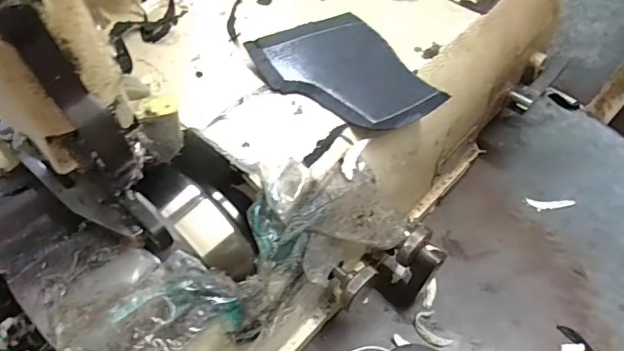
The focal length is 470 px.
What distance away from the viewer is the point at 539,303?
1.202 feet

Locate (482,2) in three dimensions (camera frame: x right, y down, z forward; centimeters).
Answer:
(13.2, -13.5, 36.6)

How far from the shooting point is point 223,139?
0.292m

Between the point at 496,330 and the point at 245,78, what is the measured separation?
264mm

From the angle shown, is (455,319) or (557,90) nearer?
(455,319)

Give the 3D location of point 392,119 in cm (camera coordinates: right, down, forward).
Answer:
(5.0, -3.5, 29.5)

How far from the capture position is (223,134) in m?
0.294

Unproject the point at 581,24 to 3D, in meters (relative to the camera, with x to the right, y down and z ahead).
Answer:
(0.275, -0.155, 0.479)

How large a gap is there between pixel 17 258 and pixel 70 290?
1.70 inches

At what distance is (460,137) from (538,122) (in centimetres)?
13.3

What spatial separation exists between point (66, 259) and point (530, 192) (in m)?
0.374

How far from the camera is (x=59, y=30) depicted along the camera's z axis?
0.168m

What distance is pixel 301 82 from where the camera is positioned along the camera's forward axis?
1.037ft

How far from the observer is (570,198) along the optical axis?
42.0 cm

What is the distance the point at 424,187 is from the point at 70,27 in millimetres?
287

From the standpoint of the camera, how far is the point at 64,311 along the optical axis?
230 millimetres

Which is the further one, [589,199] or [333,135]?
[589,199]

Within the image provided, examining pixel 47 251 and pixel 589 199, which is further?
pixel 589 199

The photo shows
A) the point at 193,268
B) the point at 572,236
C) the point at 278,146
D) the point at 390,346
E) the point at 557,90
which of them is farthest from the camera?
the point at 557,90

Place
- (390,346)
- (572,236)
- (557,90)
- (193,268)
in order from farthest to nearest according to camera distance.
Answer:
(557,90)
(572,236)
(390,346)
(193,268)

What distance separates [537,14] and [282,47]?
0.227 m

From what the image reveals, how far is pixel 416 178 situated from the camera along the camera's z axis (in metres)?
0.360

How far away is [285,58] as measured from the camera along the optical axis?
324mm
